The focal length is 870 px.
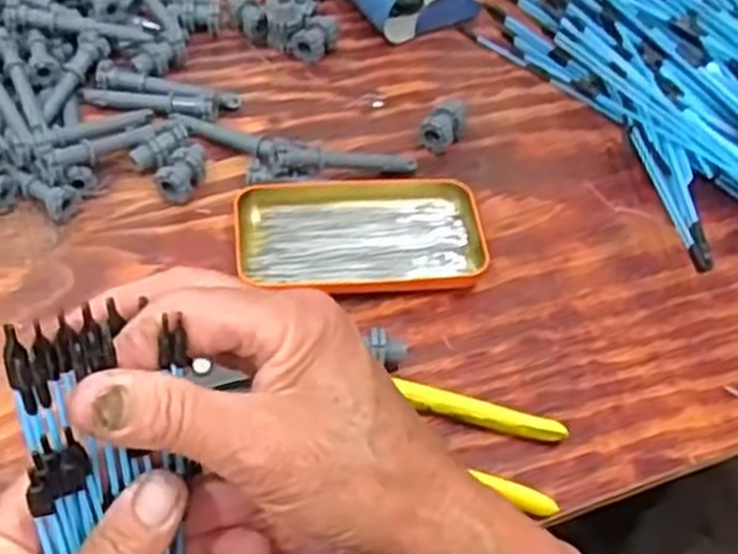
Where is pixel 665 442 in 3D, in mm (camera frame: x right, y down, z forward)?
(157, 88, 471)

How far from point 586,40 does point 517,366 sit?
266 millimetres

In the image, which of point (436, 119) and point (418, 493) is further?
point (436, 119)

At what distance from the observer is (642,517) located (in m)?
1.166

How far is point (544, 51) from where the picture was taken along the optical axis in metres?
0.659

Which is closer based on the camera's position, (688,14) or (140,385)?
(140,385)

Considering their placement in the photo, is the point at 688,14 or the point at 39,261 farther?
the point at 688,14

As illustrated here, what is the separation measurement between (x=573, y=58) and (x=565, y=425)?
11.49 inches

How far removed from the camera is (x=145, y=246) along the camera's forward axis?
0.522 metres

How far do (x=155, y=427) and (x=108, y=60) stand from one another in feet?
1.304

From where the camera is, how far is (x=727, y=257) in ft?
1.831

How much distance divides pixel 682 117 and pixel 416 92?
0.587 feet

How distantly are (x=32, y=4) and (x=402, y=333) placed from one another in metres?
0.347

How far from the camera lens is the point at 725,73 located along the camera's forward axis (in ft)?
1.977

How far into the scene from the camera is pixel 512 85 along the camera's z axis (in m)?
0.645

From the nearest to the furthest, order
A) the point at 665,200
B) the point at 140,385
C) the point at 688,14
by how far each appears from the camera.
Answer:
the point at 140,385, the point at 665,200, the point at 688,14

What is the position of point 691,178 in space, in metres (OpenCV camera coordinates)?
(0.204, -0.062, 0.572)

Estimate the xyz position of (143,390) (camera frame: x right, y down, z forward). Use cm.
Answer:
(-7.1, 3.6, 26.9)

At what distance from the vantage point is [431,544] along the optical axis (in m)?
0.269

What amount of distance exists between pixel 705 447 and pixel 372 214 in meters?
0.231

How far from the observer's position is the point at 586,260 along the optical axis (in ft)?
1.800

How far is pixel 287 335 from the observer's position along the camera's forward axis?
0.274m

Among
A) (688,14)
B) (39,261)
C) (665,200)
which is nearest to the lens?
(39,261)
